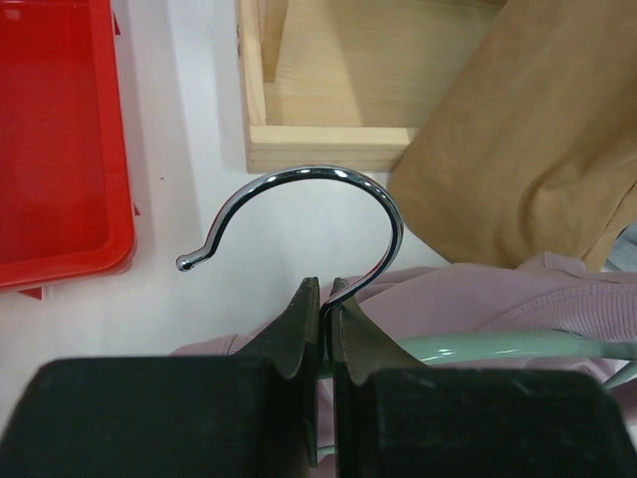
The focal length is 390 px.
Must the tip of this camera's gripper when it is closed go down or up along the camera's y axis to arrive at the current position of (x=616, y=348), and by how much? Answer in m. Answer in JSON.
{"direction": "down", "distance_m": 0.024}

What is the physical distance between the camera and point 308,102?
37.1 cm

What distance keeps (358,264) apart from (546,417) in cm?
30.5

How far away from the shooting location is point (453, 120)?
300 mm

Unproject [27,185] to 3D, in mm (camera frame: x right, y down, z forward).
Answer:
(-224, -41, 291)

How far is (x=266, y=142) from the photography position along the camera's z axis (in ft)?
0.970

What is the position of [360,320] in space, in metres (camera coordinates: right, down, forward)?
(0.010, 0.021, 0.102)

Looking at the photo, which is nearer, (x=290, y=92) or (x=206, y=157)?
(x=206, y=157)

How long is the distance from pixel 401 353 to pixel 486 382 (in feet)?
0.154

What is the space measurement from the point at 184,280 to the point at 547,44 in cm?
30.6

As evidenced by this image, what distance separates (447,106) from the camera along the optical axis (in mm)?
296

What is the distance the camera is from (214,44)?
37.5 cm

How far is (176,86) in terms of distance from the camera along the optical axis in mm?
351

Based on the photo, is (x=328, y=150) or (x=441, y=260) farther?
(x=441, y=260)

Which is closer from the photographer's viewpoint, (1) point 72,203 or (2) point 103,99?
(2) point 103,99

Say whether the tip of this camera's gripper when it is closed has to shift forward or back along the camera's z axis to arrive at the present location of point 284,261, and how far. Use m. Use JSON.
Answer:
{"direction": "forward", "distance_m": 0.172}

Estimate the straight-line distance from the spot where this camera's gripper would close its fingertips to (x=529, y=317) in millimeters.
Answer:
95

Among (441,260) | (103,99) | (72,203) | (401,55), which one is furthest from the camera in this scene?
(401,55)

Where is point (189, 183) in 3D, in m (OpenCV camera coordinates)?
(-0.112, -0.047, 0.324)

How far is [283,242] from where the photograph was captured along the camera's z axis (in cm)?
32.6

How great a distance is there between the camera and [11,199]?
11.23 inches

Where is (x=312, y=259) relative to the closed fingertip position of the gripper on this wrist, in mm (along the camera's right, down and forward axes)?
(-11, -3, 178)

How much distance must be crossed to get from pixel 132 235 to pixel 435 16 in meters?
0.419

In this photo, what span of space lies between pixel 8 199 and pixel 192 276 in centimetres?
14.5

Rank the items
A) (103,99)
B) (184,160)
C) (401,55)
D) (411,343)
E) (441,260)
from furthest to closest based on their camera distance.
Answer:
(401,55) → (441,260) → (184,160) → (103,99) → (411,343)

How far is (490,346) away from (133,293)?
0.248 m

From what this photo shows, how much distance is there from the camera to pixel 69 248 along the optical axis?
0.929 ft
